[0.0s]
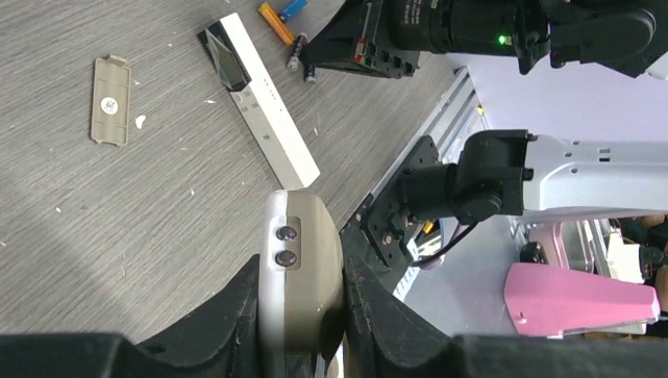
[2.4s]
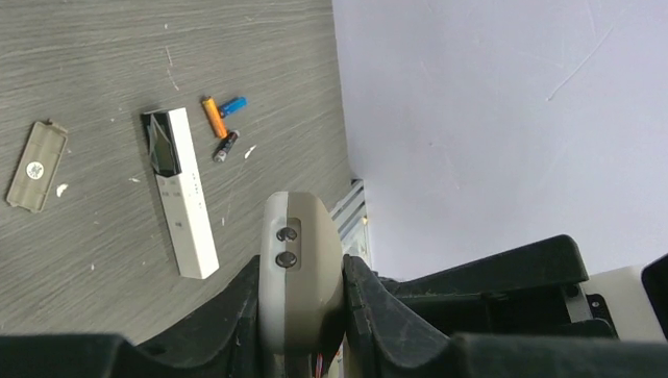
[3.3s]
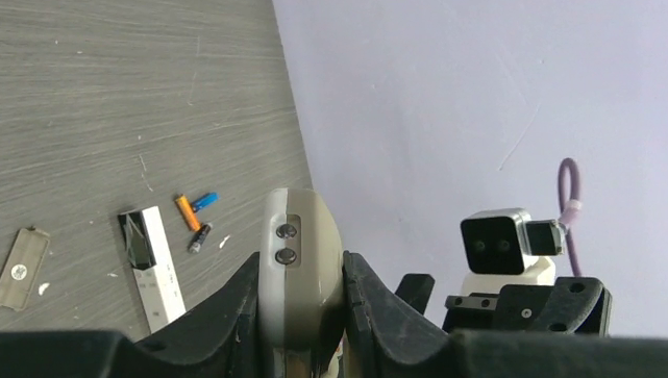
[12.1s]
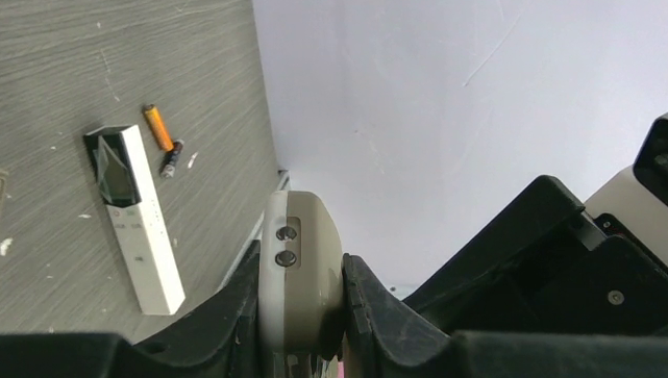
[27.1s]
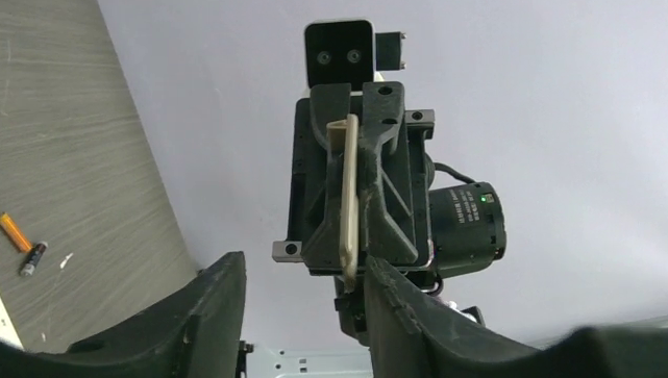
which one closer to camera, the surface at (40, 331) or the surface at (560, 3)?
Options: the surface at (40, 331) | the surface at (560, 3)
the surface at (40, 331)
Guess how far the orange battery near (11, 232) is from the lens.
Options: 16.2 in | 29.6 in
16.2 in
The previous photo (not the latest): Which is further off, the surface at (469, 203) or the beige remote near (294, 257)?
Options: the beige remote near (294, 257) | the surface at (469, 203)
the surface at (469, 203)
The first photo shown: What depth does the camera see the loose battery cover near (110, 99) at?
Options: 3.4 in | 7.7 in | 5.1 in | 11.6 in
11.6 in
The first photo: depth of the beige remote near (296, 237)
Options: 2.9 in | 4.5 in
4.5 in
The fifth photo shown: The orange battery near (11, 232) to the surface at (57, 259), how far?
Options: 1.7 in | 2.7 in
2.7 in
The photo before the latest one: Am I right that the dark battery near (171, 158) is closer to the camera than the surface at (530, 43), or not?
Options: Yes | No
Yes
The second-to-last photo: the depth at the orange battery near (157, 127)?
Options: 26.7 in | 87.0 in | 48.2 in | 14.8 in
14.8 in
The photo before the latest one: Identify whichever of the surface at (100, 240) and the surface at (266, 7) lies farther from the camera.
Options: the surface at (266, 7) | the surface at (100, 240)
the surface at (266, 7)
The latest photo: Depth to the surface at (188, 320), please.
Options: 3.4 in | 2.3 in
3.4 in
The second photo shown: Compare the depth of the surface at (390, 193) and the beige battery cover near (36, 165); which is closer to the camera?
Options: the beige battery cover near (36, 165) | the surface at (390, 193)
the beige battery cover near (36, 165)
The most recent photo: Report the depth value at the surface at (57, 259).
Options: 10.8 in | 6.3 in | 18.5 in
18.5 in
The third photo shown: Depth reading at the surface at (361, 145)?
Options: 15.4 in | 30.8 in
30.8 in
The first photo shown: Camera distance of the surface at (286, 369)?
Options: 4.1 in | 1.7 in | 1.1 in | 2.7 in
4.1 in
